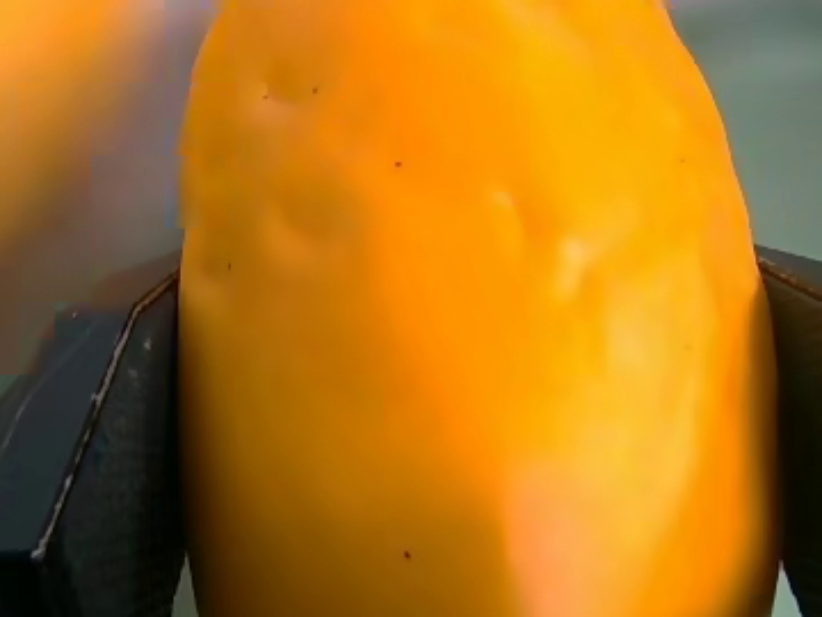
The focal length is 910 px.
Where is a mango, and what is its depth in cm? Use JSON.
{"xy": [482, 513], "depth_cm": 6.3}
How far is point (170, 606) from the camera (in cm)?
7.8
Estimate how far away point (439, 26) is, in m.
0.077
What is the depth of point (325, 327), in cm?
6.9
